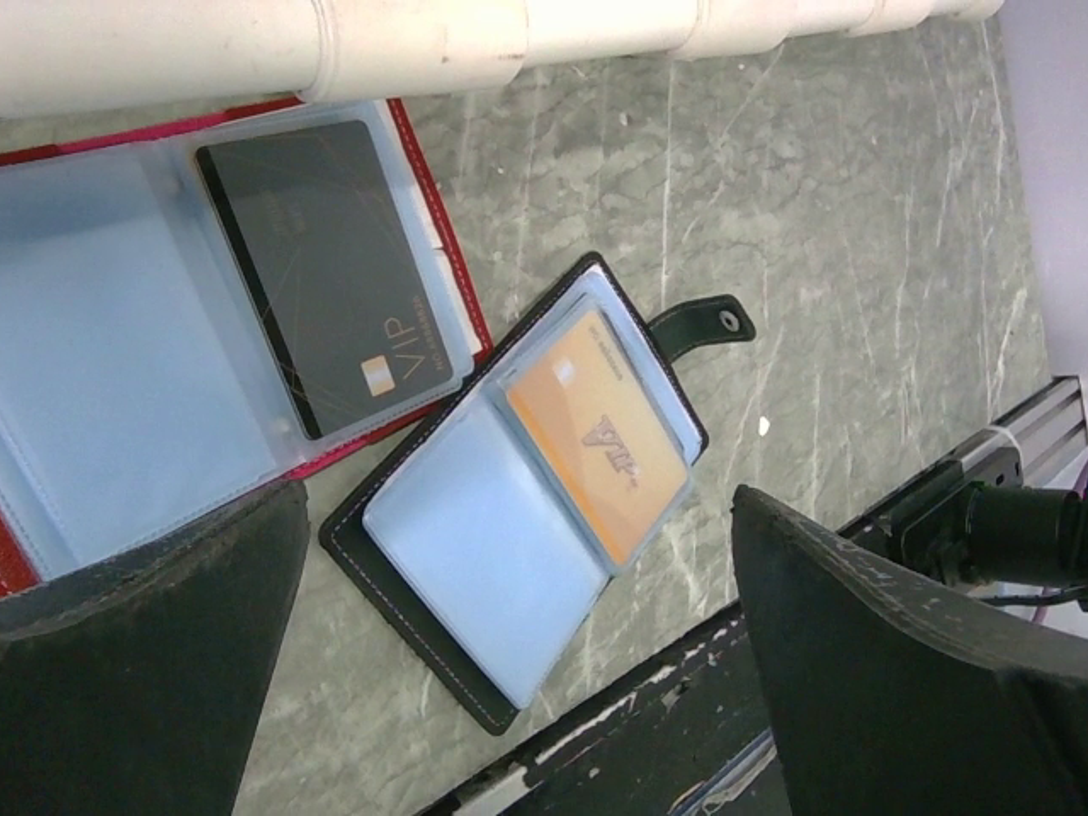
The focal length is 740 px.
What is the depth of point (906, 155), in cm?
48.1
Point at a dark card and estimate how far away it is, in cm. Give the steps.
Location: (322, 272)
Opposite edges: (278, 135), (387, 406)
Span in pixels = sqrt((387 - 278)**2 + (406 - 135)**2) = 292 px
Actual span ~ 8.4 cm
Distance = focal length * actual span / span in pixels = 740 * 8.4 / 292 = 21.3 cm
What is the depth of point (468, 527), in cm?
24.5
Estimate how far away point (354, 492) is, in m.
0.222
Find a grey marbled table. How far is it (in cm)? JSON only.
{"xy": [849, 204], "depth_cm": 43.0}
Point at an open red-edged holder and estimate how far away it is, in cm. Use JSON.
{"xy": [84, 357], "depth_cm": 17.8}
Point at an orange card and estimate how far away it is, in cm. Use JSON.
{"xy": [597, 434], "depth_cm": 27.8}
